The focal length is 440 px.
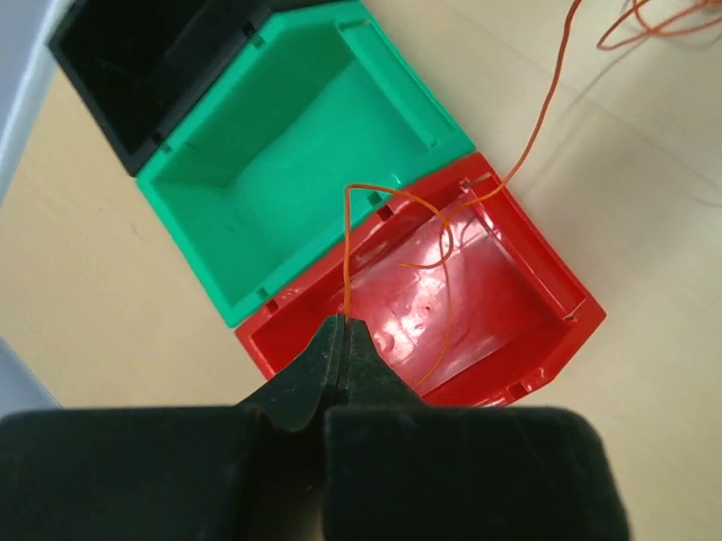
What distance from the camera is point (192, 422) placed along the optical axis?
3.4cm

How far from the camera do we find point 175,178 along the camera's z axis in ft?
0.973

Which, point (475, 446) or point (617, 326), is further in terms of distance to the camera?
point (617, 326)

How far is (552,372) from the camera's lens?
0.215 metres

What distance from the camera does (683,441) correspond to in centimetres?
26.5

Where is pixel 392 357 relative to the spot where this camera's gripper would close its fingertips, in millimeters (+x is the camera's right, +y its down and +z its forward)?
(26, 42, 171)

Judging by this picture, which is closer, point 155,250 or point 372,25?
point 372,25

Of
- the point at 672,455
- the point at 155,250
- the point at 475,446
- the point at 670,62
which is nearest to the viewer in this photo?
the point at 475,446

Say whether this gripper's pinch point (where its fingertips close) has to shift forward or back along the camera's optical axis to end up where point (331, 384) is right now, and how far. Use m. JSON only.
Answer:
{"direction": "back", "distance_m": 0.062}

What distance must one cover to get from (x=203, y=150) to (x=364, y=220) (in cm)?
13.1

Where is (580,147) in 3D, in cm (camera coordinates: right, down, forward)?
(13.1, -7.9, 26.5)

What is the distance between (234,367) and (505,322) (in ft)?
0.739

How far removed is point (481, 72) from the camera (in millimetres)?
280

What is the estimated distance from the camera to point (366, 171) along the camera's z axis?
0.311 m

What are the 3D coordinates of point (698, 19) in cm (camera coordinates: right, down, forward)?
(18.2, -14.0, 23.9)

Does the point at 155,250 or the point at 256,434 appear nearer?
the point at 256,434

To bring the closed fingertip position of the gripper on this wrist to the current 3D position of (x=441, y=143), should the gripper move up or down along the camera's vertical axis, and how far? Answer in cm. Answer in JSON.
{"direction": "up", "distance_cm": 9.1}

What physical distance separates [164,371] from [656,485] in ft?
1.281

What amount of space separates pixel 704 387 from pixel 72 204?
20.60 inches

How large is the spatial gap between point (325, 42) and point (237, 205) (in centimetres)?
13.9

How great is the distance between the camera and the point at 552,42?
0.264 meters

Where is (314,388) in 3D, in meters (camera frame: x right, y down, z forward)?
(-0.010, 0.022, 0.086)

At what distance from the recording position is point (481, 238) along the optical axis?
289mm

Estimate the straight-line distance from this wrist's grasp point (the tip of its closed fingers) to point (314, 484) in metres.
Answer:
0.094

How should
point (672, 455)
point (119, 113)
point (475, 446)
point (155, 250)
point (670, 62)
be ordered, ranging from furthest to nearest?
point (155, 250)
point (119, 113)
point (672, 455)
point (670, 62)
point (475, 446)

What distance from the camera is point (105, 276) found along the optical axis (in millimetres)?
414

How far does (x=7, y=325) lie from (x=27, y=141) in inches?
7.82
